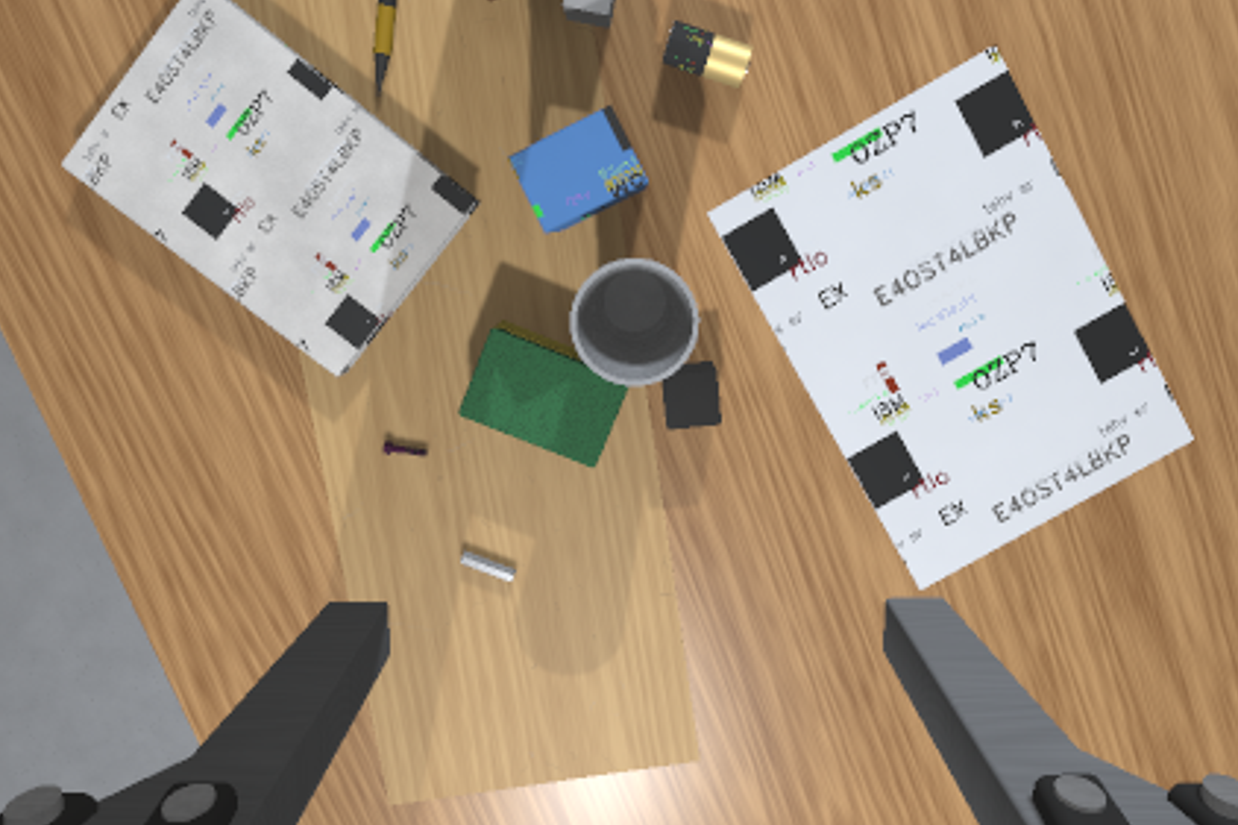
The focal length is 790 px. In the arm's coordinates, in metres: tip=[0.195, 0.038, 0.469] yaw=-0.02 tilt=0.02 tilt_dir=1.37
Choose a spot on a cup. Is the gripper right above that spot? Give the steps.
Cup: at (635, 321)
Going straight down, the gripper lands at: (635, 319)
Gap right in the image ~ 0.000 m
Gap up in the image ~ -0.001 m
Image right, in the arm's axes = (cos(yaw), sin(yaw)) = (cos(-0.02), sin(-0.02)) = (1.000, -0.020)
Image up, in the arm's axes = (-sin(yaw), cos(yaw)) = (0.020, 1.000)
Move = gap right * image right + gap up * image up = 0.000 * (1.000, -0.020) + (-0.001) * (0.020, 1.000) = (0.000, -0.001) m
Goal = tip + move = (0.195, 0.038) + (0.000, -0.001) = (0.195, 0.037) m
Length of the move = sqrt(0.000**2 + (-0.001)**2) = 0.001 m
Lined up (within 0.02 m)? 0.001 < 0.02, so yes
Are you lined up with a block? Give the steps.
Block: at (693, 397)
Going straight down, the gripper lands at: (635, 319)
Gap right in the image ~ 0.037 m
Gap up in the image ~ -0.044 m
Image right, in the arm's axes = (cos(yaw), sin(yaw)) = (cos(-0.02), sin(-0.02)) = (1.000, -0.020)
Image up, in the arm's axes = (-sin(yaw), cos(yaw)) = (0.020, 1.000)
Move = gap right * image right + gap up * image up = 0.037 * (1.000, -0.020) + (-0.044) * (0.020, 1.000) = (0.036, -0.045) m
Goal = tip + move = (0.195, 0.038) + (0.036, -0.045) = (0.231, -0.007) m
Length of the move = sqrt(0.036**2 + (-0.045)**2) = 0.058 m
Lined up (within 0.02 m)? 0.058 >= 0.02, so no
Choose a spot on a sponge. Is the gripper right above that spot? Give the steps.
Sponge: at (541, 394)
Going straight down, the gripper lands at: (635, 319)
Gap right in the image ~ -0.057 m
Gap up in the image ~ -0.042 m
Image right, in the arm's axes = (cos(yaw), sin(yaw)) = (cos(-0.02), sin(-0.02)) = (1.000, -0.020)
Image up, in the arm's axes = (-sin(yaw), cos(yaw)) = (0.020, 1.000)
Move = gap right * image right + gap up * image up = -0.057 * (1.000, -0.020) + (-0.042) * (0.020, 1.000) = (-0.058, -0.041) m
Goal = tip + move = (0.195, 0.038) + (-0.058, -0.041) = (0.137, -0.003) m
Length of the move = sqrt((-0.058)**2 + (-0.041)**2) = 0.071 m
Lined up (within 0.02 m)? 0.071 >= 0.02, so no
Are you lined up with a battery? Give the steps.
Battery: at (708, 54)
Going straight down, the gripper lands at: (635, 319)
Gap right in the image ~ 0.044 m
Gap up in the image ~ 0.163 m
Image right, in the arm's axes = (cos(yaw), sin(yaw)) = (cos(-0.02), sin(-0.02)) = (1.000, -0.020)
Image up, in the arm's axes = (-sin(yaw), cos(yaw)) = (0.020, 1.000)
Move = gap right * image right + gap up * image up = 0.044 * (1.000, -0.020) + 0.163 * (0.020, 1.000) = (0.047, 0.162) m
Goal = tip + move = (0.195, 0.038) + (0.047, 0.162) = (0.242, 0.200) m
Length of the move = sqrt(0.047**2 + 0.162**2) = 0.169 m
Lined up (within 0.02 m)? 0.169 >= 0.02, so no
